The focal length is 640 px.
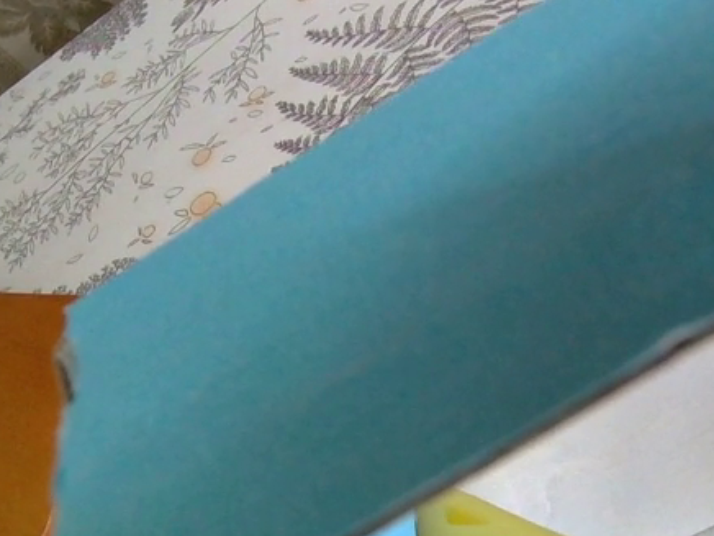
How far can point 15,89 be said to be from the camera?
351 millimetres

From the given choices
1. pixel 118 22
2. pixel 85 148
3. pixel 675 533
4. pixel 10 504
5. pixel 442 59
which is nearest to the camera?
pixel 675 533

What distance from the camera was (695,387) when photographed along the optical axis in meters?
0.14

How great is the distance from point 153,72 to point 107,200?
0.07 metres

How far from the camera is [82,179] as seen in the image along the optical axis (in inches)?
11.23

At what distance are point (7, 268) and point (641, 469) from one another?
25.6cm

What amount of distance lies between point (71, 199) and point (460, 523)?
252 millimetres

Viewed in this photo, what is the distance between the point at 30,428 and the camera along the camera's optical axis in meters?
0.20

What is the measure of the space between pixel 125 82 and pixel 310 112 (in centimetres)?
11.7

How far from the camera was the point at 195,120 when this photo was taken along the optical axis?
0.889 ft

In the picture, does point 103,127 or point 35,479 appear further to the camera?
point 103,127

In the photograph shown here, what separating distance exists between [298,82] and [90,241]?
0.10m

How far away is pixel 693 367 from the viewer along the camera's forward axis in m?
0.14

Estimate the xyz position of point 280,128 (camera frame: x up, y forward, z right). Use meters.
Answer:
(0.053, 0.246, -0.029)

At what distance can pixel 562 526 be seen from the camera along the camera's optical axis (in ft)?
0.46

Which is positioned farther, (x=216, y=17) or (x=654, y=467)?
(x=216, y=17)

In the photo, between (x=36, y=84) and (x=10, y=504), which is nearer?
(x=10, y=504)

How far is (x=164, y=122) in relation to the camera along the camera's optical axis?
28.1 cm

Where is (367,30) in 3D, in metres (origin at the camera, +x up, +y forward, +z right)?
(0.093, 0.253, 0.004)

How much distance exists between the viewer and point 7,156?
0.32 meters

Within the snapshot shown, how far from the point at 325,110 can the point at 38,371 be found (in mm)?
132

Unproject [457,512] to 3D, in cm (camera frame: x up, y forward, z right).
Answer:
(-3.1, 7.9, 1.3)

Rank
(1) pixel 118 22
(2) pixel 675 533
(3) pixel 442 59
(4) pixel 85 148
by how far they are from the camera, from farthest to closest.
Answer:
1. (1) pixel 118 22
2. (4) pixel 85 148
3. (3) pixel 442 59
4. (2) pixel 675 533
